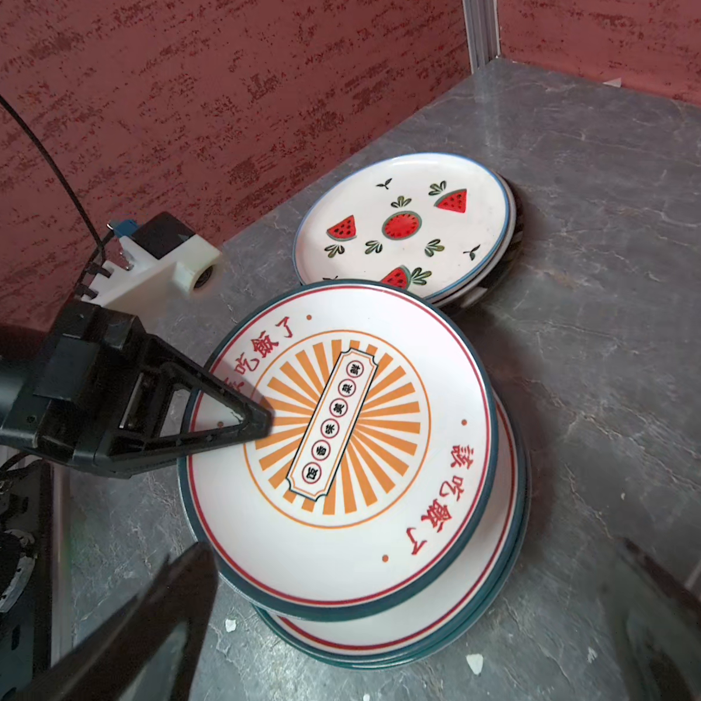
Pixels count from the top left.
(1) Align with the sunburst plate at (353, 462): left or right?
Solution: left
(2) Is the sunburst plate at (353, 462) still farther away than 47 mm along the line the tool tip is pointing?
Solution: yes
